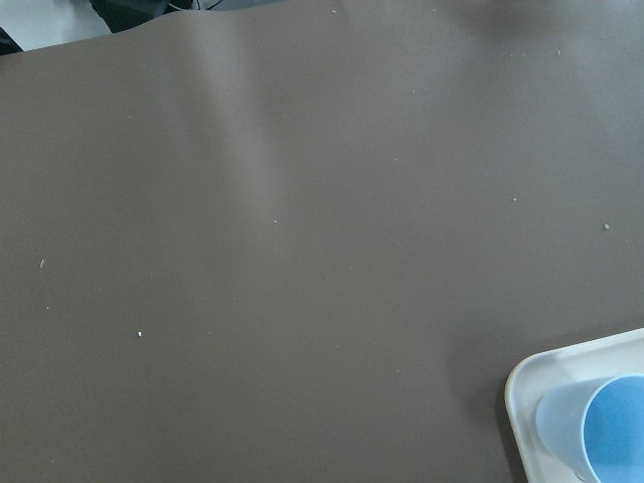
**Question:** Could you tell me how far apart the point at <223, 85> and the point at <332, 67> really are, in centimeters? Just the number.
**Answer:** 10

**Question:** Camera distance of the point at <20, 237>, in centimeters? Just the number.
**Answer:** 38

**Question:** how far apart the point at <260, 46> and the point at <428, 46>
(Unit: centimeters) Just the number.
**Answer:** 16

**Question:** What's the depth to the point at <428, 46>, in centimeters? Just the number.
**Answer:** 43

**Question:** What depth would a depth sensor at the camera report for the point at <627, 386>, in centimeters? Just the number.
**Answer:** 32

